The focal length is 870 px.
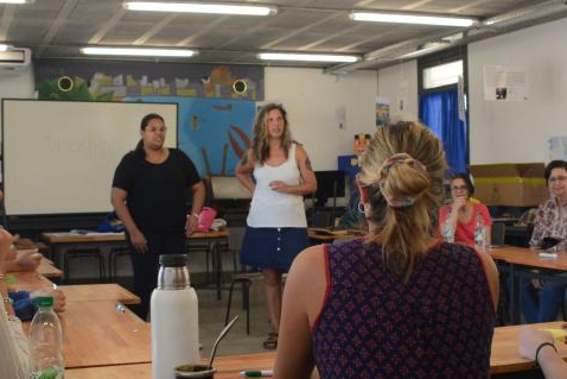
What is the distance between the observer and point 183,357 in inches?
69.7

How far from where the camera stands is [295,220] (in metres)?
5.49

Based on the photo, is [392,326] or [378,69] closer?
[392,326]

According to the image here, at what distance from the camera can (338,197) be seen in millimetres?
12860

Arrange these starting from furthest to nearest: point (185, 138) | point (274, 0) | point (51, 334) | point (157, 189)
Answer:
point (185, 138) → point (274, 0) → point (157, 189) → point (51, 334)

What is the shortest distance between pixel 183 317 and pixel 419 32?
9.59 metres

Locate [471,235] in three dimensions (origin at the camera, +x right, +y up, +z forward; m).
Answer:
(1.28, -0.32, 5.92)

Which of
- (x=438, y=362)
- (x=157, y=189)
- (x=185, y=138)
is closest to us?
(x=438, y=362)

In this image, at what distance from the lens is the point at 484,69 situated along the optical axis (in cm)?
968

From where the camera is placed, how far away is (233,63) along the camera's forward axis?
12.9 metres

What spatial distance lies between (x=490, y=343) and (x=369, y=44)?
33.9 feet

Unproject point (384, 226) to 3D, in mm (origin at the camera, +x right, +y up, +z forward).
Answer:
(191, -69, 1636)

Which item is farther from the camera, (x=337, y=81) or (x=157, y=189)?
(x=337, y=81)

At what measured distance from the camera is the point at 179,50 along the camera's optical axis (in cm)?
1164

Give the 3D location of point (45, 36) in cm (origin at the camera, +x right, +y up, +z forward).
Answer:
(-293, 189, 1070)

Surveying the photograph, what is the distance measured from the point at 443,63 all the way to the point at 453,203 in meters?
5.95

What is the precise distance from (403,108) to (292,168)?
23.9ft

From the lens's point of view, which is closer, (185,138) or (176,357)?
(176,357)

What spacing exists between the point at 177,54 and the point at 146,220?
273 inches

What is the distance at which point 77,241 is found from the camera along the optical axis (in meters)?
8.30

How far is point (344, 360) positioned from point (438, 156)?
1.51 ft

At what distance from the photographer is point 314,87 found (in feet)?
44.3

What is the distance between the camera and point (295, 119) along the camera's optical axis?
43.7 feet
